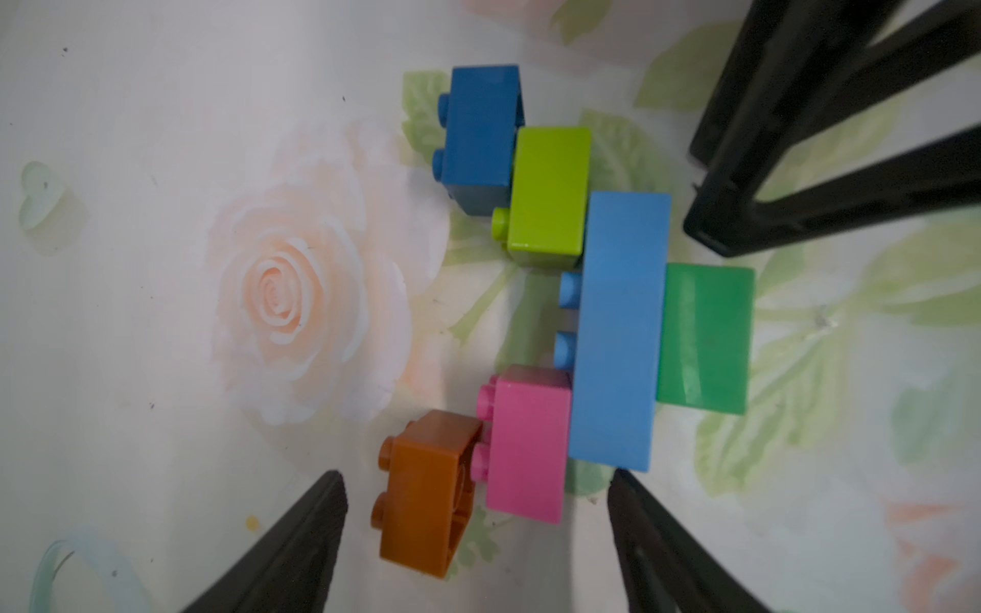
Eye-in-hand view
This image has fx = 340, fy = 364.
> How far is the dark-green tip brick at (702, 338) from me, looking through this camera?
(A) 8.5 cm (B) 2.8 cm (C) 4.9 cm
A
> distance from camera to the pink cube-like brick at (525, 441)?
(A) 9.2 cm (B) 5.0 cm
A
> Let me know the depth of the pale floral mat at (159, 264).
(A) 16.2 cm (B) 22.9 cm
A
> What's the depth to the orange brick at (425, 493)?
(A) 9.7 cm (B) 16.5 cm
A
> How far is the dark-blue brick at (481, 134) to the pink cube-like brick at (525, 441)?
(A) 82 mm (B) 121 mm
A
